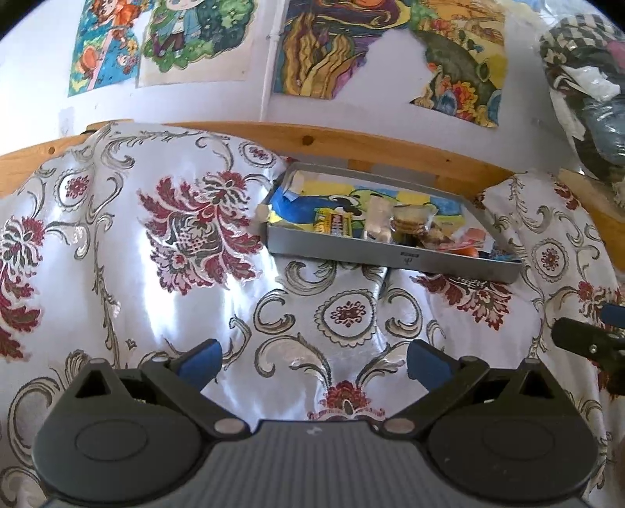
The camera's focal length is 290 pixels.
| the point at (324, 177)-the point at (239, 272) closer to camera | the point at (239, 272) |
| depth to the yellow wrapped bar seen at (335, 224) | 0.381 m |
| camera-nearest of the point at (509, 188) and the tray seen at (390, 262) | the tray seen at (390, 262) |
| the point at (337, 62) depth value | 0.477 m |
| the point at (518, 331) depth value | 0.283 m |
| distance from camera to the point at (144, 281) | 0.220 m |
